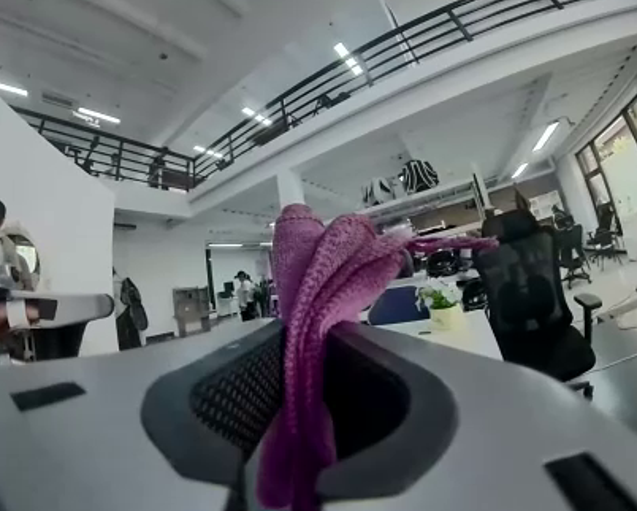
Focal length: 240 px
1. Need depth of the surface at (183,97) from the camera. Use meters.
Around 4.678 m.
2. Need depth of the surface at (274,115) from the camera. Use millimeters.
Around 3227 mm.
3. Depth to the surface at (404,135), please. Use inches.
Around 111.5 in.
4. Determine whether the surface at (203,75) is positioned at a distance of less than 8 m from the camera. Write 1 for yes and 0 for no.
1
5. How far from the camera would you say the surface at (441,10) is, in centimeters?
Around 168.0 cm.
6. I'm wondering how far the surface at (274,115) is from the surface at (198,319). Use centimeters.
Around 473.1 cm.
